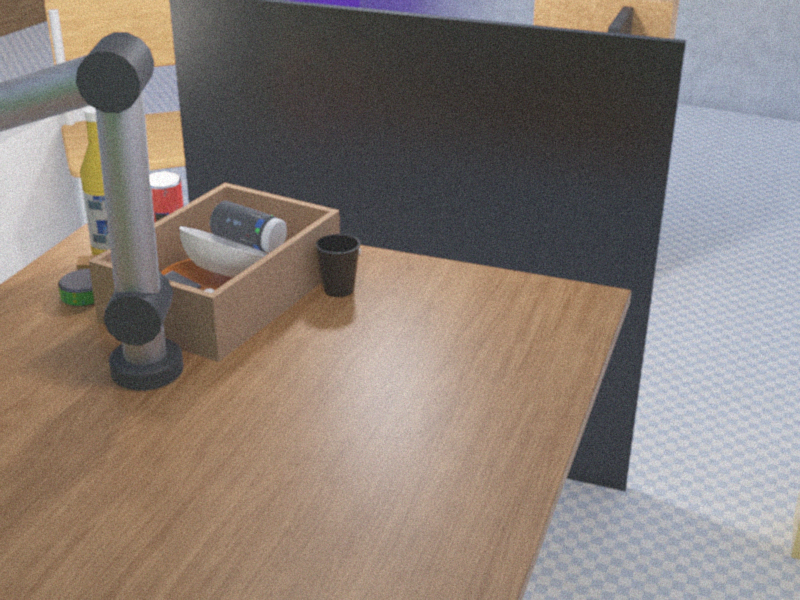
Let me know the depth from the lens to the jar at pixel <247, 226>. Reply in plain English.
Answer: About 6.4ft from the camera.
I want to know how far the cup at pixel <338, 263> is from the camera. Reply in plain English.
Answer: Looks like 6.4ft.
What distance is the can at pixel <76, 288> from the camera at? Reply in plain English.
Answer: Roughly 6.4ft from the viewpoint.
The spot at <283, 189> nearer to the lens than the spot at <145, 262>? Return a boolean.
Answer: False
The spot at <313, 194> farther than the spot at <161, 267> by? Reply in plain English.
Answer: My estimate is 1.7ft.
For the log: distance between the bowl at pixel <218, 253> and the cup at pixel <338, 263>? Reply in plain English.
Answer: Straight line: 0.7ft.
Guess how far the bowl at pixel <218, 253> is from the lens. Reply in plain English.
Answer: Looks like 6.1ft.
